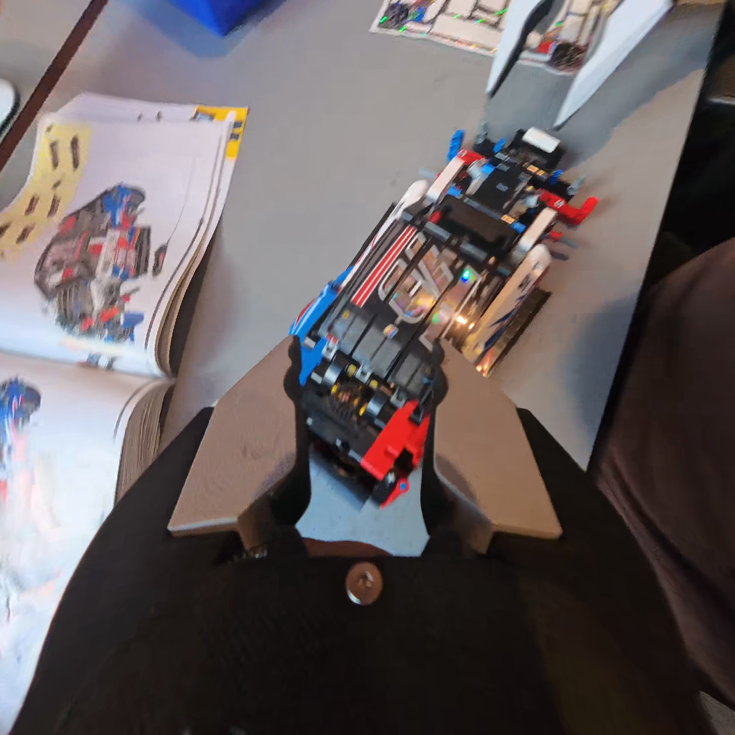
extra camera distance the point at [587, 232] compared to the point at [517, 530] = 18.3 cm
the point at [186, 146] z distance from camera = 28.9 cm
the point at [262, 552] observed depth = 6.7 cm
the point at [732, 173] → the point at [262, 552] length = 88.3 cm
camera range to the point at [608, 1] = 27.7 cm
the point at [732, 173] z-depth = 53.1 cm
